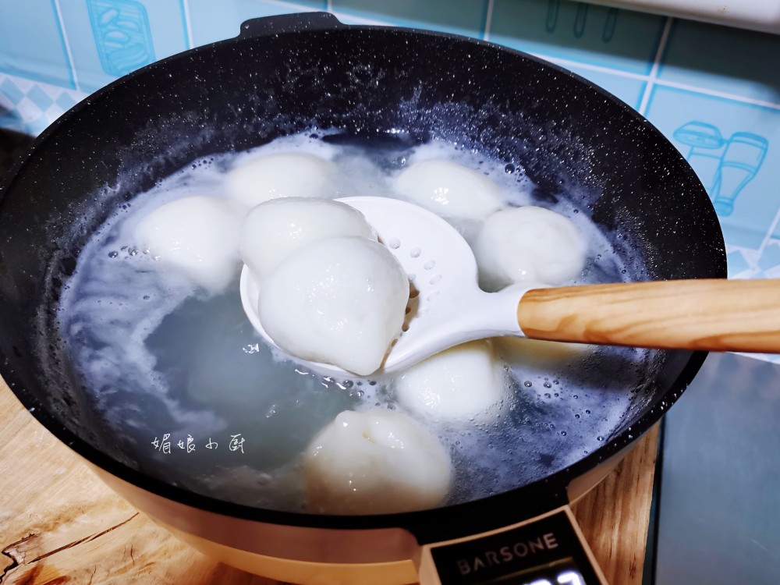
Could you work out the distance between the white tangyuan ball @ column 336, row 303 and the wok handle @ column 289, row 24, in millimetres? About 169 mm.
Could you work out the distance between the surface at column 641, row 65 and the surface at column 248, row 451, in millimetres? About 291 mm.
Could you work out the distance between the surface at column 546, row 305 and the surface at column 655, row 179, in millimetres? About 111 mm.
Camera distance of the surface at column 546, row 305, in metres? I'd say 0.390 m.
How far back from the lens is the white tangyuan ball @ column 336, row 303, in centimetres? The camera is 41.5 cm from the white tangyuan ball @ column 336, row 303.
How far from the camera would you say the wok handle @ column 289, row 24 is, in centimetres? Around 50.1 cm.
